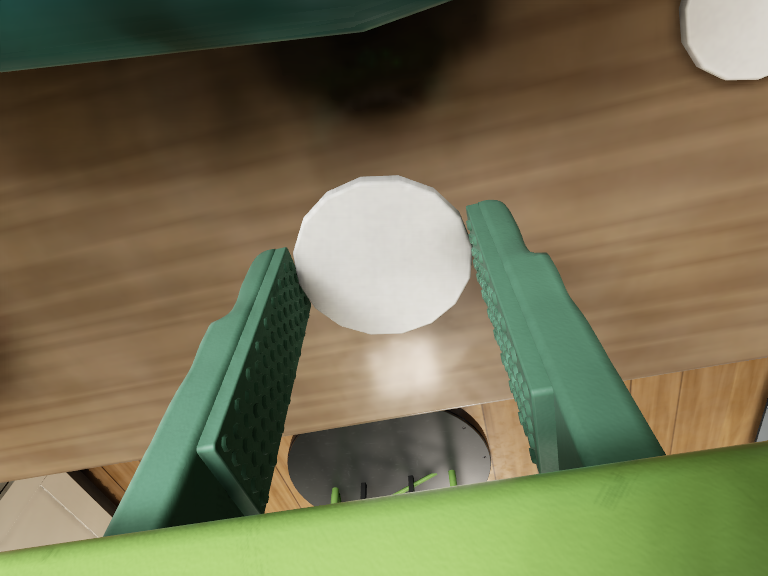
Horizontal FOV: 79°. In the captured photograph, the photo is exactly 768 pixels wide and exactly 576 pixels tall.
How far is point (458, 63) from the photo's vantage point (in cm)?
15.4

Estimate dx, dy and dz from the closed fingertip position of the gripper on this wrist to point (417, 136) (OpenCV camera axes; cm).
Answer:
(1.2, -4.0, 2.1)

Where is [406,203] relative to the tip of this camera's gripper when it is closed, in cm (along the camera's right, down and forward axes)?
(0.6, -0.8, -2.2)

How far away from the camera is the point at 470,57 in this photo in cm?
15.3

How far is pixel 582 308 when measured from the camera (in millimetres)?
209

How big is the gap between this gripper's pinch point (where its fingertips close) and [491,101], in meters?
0.064

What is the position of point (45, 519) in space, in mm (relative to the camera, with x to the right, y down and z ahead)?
(-965, 660, 1328)

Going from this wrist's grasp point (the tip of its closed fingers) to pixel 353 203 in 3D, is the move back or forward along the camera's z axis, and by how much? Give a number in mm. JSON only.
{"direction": "back", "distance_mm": 22}

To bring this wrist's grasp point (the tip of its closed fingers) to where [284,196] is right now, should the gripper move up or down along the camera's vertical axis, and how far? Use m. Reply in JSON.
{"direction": "up", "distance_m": 0.021}

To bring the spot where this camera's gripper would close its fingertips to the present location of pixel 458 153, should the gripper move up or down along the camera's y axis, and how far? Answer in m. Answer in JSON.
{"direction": "up", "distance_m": 0.035}

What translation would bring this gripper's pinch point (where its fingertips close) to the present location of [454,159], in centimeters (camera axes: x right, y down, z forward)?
(2.6, -3.3, 2.6)

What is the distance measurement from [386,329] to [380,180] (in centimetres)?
4.9

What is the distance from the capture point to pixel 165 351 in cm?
22.4

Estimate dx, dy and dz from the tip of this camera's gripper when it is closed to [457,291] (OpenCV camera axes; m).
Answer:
(0.022, 0.015, -0.007)

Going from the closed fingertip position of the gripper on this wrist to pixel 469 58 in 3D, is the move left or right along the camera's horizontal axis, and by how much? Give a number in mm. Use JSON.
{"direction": "right", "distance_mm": 28}

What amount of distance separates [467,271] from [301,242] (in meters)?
0.048

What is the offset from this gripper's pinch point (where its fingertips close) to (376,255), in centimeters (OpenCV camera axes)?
(-0.2, 0.5, -1.4)

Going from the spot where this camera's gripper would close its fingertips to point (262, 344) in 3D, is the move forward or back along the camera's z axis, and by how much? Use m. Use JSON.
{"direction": "back", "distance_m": 0.042}

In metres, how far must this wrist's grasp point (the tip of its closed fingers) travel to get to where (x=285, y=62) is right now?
0.069

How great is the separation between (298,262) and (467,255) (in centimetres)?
4.8
